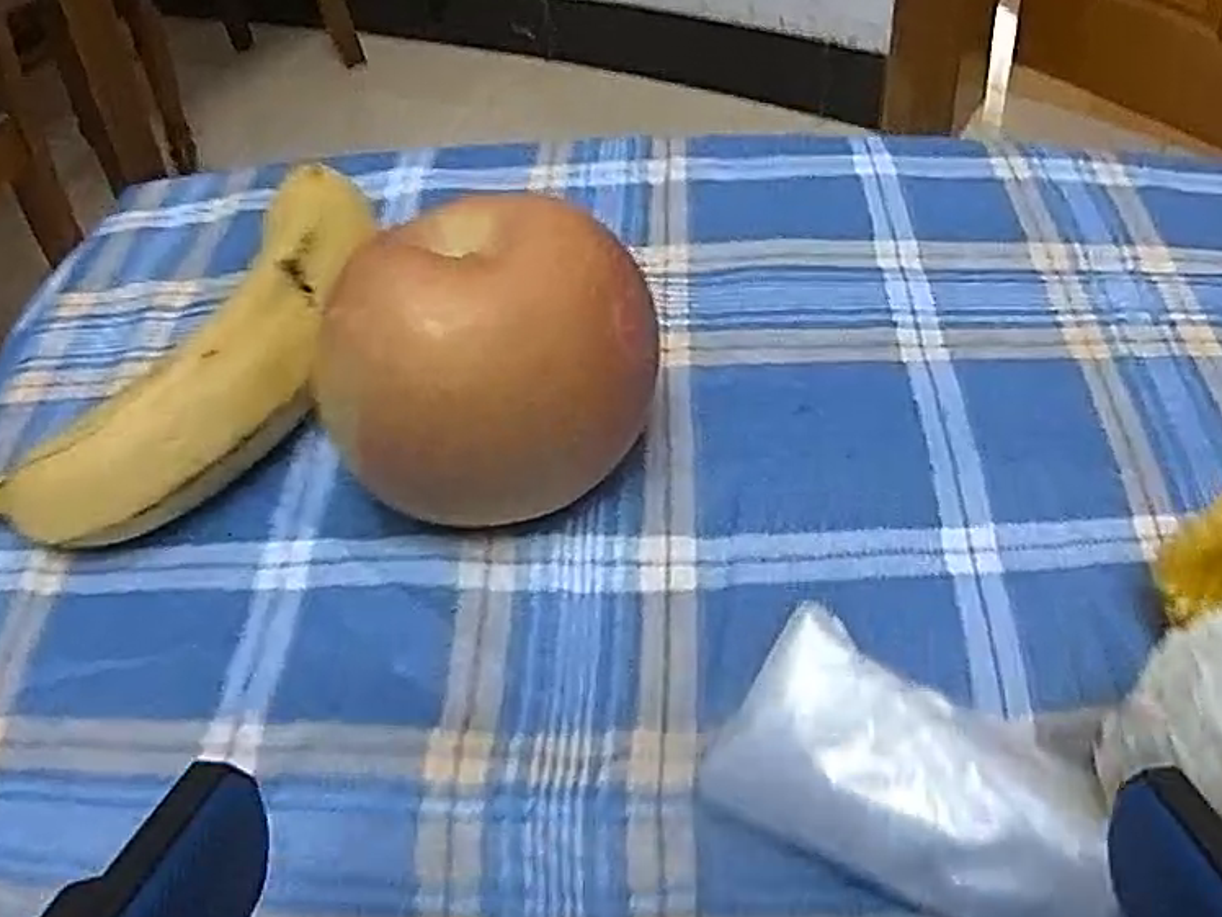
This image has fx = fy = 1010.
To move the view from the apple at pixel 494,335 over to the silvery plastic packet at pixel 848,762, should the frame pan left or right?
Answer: right
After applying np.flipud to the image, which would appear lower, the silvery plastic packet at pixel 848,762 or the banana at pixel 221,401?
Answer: the banana
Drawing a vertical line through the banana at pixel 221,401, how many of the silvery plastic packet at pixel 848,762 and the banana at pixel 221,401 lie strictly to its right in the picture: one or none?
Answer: one
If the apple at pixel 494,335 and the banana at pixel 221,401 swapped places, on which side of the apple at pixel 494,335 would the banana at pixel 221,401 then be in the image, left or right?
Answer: right
